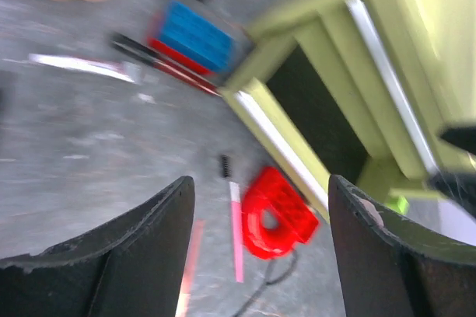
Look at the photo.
The forward offset of the dark lip gloss seen at 122,43 from the gripper's fingertips along the tool axis is 153mm.
With respect to the gripper tips, the lateral displacement of the dark lip gloss seen at 122,43 is 112mm left.
